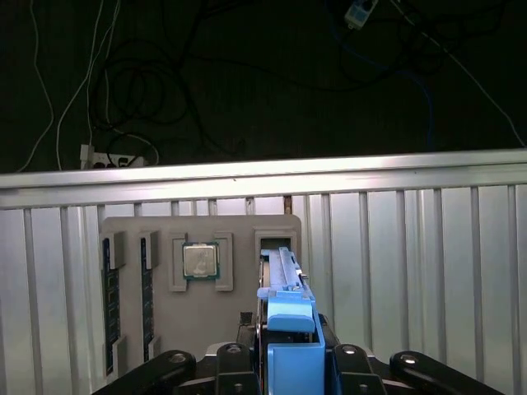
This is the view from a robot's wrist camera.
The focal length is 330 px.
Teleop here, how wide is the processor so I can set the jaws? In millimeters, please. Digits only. 35
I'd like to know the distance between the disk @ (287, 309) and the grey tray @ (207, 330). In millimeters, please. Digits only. 238
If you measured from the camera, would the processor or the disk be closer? disk
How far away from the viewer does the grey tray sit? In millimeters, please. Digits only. 341
